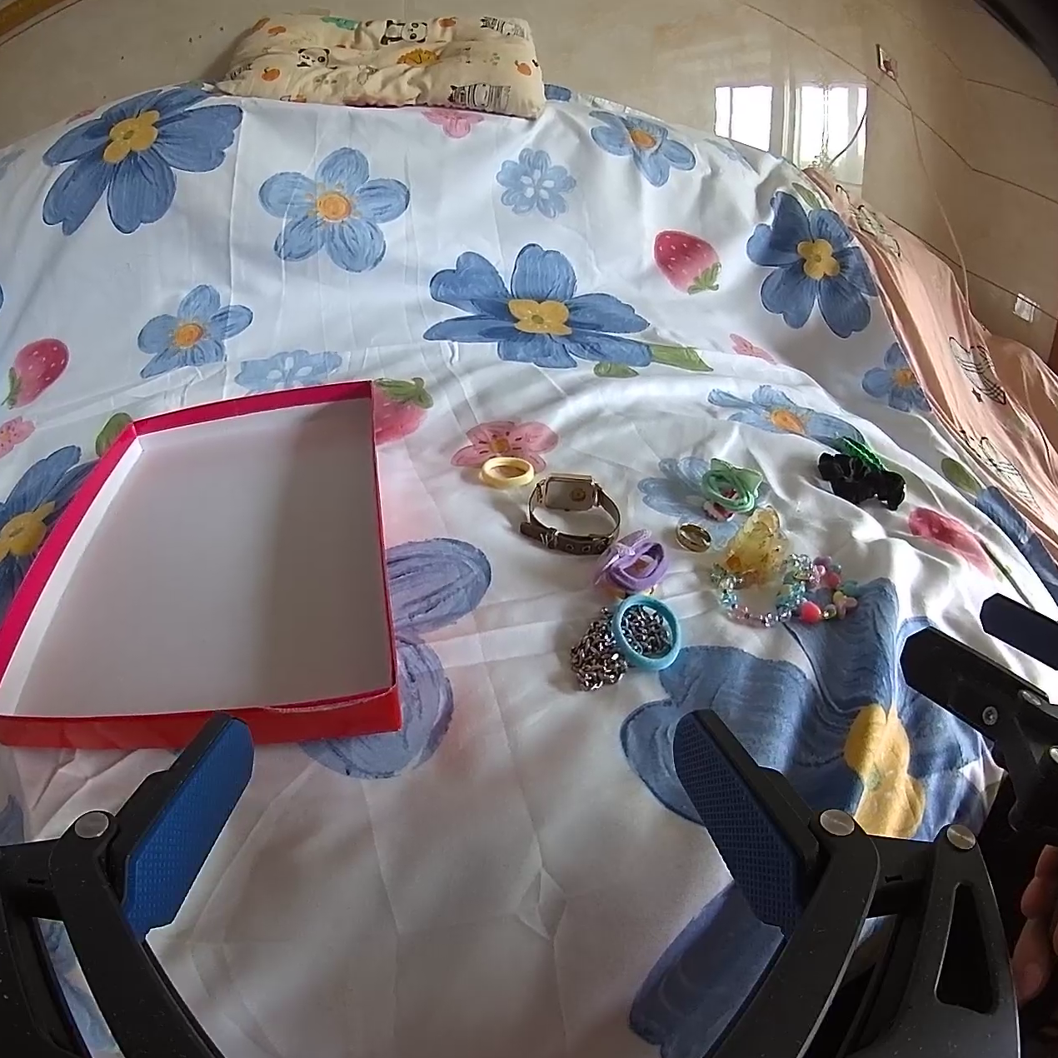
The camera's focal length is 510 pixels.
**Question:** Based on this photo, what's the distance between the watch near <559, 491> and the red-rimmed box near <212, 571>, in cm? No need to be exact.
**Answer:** 22 centimeters

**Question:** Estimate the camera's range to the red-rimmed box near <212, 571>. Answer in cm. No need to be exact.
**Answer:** 26 centimeters

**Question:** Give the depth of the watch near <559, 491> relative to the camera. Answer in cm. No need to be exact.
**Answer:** 33 centimeters

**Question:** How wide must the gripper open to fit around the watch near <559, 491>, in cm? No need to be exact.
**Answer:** 6 centimeters

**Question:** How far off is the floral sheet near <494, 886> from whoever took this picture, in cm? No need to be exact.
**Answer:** 14 centimeters

